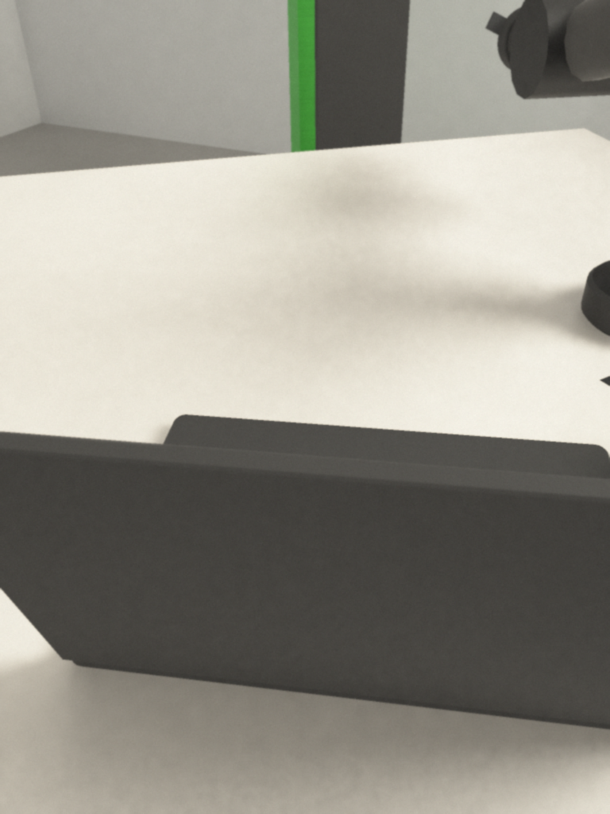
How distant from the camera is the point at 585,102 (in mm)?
2823

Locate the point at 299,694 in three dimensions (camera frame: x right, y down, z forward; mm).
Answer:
(-3, 145, 363)

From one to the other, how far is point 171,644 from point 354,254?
54.9 centimetres

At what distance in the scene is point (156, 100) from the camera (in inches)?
145.59

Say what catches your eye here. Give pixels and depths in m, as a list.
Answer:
- laptop (322, 562): 0.248 m

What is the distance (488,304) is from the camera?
2.276ft

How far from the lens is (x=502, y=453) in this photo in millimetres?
495

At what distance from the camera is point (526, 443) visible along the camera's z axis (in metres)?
0.503

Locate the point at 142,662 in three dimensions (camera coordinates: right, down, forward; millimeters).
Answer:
(-81, 128, 359)

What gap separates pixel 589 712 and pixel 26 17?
439.3cm

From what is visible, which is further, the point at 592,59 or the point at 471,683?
the point at 592,59

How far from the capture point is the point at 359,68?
1808 millimetres

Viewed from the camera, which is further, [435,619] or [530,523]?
[435,619]

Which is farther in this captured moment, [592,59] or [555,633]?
[592,59]

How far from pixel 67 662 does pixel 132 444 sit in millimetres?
217

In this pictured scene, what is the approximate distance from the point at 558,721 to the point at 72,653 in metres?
0.241

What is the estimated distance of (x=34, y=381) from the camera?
23.52 inches

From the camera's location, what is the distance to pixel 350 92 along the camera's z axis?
183.7 cm
